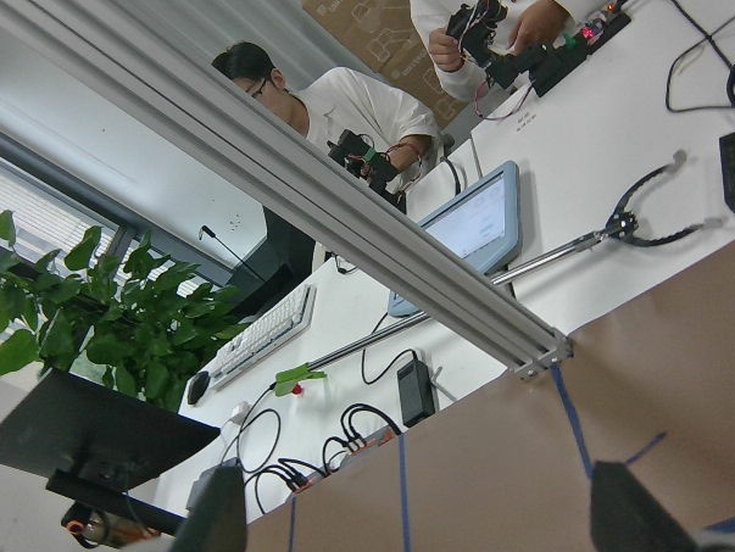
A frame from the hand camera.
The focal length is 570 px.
point (657, 425) distance from viewpoint (cm): 50
point (484, 122) camera depth (cm): 119
distance from camera to point (294, 496) (cm): 88
farther from lens, point (508, 321) or point (734, 522): point (508, 321)
distance from camera to point (514, 313) (cm): 57
point (725, 272) z-depth (cm): 52
